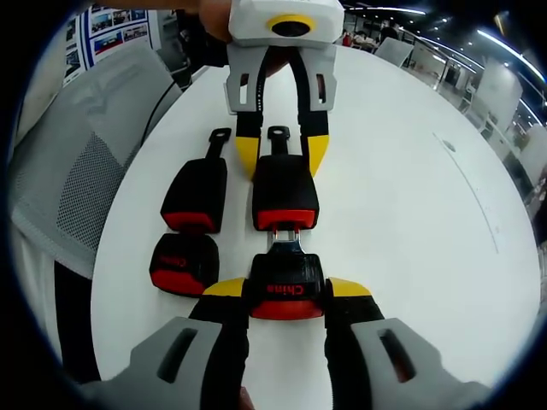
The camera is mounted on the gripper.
| the point at x=219, y=84 camera distance | 0.367 metres |
| the point at x=145, y=243 z distance from camera | 0.139 metres |
| the point at x=371, y=114 distance from viewpoint | 0.290 metres |
